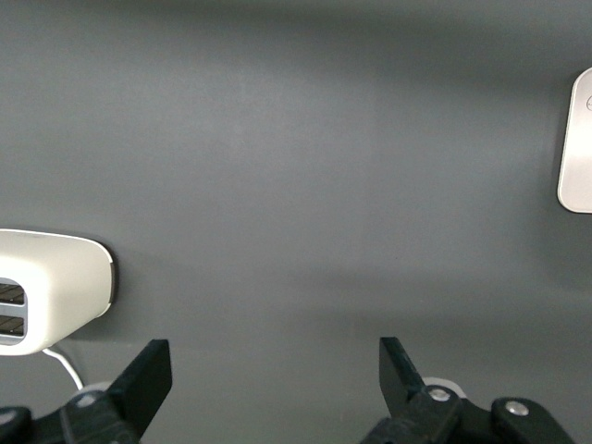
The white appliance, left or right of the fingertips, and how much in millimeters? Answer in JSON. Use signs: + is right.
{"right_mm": -308}
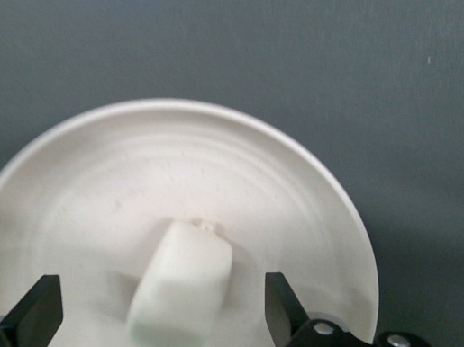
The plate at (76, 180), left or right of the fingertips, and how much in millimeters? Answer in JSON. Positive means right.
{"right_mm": -47}
